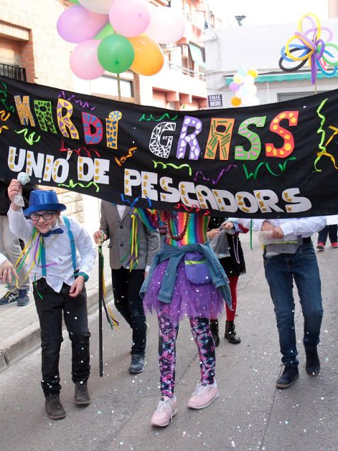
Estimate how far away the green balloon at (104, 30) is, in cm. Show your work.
Opposite edges: (94, 38), (114, 29)
Real span ≈ 21.2 cm
Span in pixels = √((114 − 94)² + (38 − 29)²) = 22 px
Focal length ≈ 630 px
Distance from the camera = focal length × real span ÷ span in pixels = 630 × 21.2 ÷ 22 = 607.1 cm
